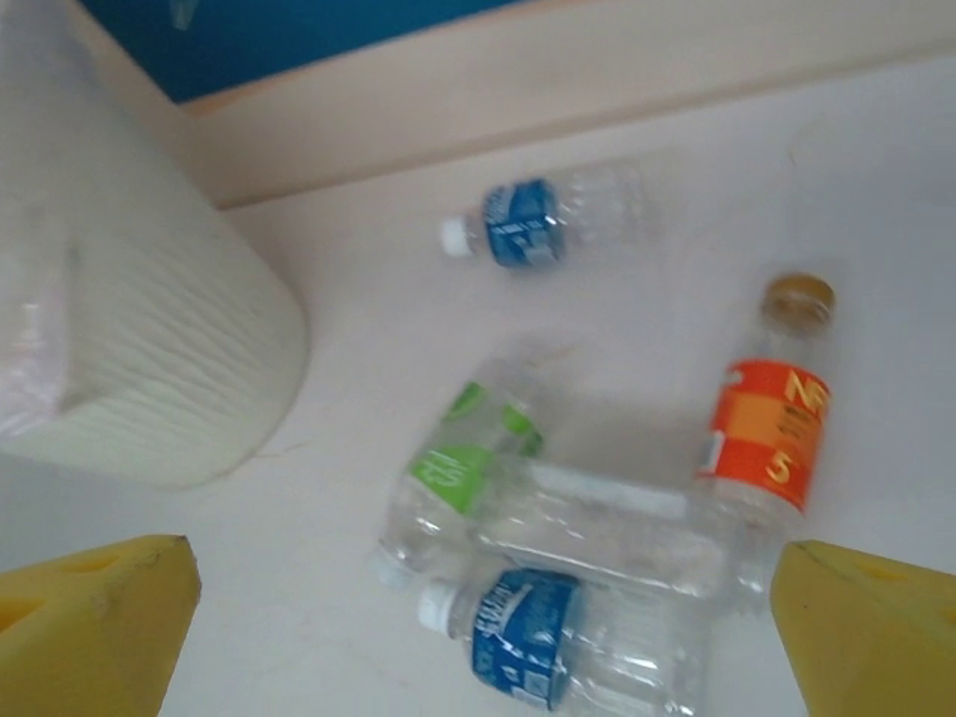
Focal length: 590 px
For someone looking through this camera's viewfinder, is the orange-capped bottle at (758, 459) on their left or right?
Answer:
Right.
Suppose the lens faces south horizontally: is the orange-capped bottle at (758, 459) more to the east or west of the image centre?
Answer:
West.
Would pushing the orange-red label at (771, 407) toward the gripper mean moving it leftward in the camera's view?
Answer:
Yes.
